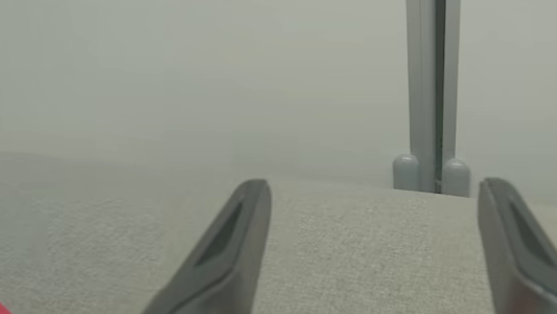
- Based on this photo, what's the distance between point (x=403, y=259) and point (x=365, y=313)? Measure in m.
= 0.056
- Farther one, point (x=496, y=109) or point (x=431, y=299)?
= point (x=496, y=109)
- Given point (x=46, y=103) and point (x=116, y=230), return the one farther from the camera.
= point (x=46, y=103)
- Please estimate how far point (x=168, y=89) lies from point (x=496, y=109). Measure in m.
= 0.522
- Distance of point (x=168, y=89) from the lens? Measure in m.
= 0.876
